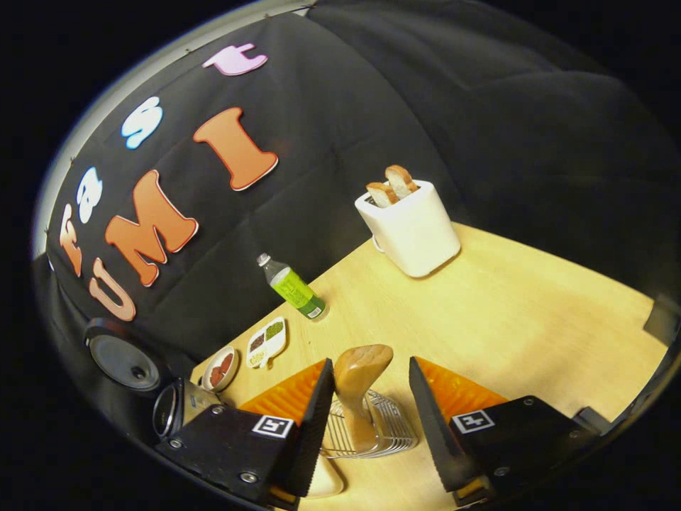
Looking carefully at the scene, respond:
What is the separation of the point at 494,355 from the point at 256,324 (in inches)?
28.63

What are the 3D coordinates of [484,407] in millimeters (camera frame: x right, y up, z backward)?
(63, -79, -64)

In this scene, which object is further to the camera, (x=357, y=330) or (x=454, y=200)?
(x=454, y=200)

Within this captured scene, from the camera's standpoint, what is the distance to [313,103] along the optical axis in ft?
1.769

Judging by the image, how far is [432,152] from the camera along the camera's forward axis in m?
0.665

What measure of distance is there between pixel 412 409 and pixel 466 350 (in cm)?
11.3

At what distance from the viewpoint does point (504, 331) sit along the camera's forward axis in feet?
0.717

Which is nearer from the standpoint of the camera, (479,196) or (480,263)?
(480,263)

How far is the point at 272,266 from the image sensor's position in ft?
1.540

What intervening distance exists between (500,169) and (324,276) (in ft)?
2.149

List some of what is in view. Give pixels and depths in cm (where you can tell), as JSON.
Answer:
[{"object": "wire holder", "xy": [371, 429]}, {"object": "wooden spoon", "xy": [360, 387], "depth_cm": 11.6}]

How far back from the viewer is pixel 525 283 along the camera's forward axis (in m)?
0.249

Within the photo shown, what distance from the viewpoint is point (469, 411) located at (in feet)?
0.214

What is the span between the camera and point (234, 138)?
0.532 metres

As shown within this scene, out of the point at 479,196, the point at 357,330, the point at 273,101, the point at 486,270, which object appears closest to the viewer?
the point at 486,270

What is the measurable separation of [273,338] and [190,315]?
0.442 metres

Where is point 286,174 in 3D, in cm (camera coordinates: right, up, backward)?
(-16.1, 26.5, -61.4)

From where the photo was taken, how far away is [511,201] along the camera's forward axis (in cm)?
54.1
